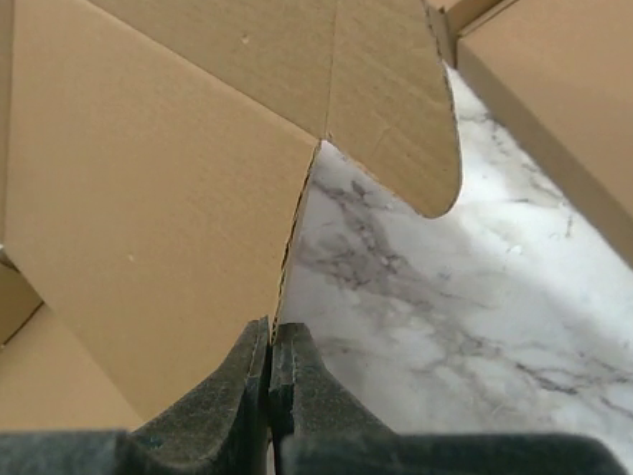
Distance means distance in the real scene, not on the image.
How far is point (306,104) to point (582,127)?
21.0 centimetres
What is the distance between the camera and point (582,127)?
29.3 centimetres
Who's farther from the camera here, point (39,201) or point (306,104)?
point (39,201)
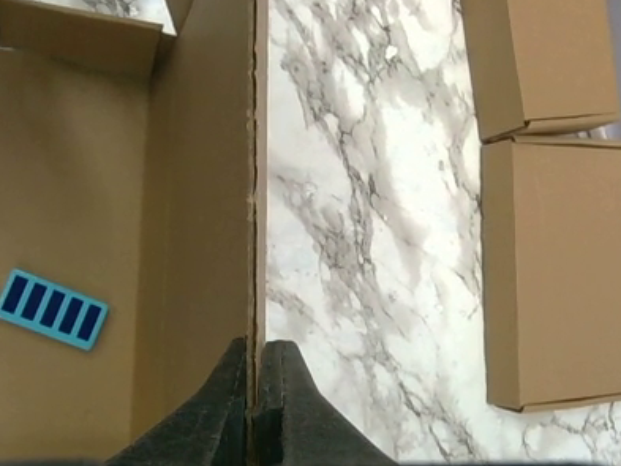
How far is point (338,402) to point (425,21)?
28.8 centimetres
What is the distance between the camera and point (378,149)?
45.5 centimetres
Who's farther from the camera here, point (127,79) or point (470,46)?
point (470,46)
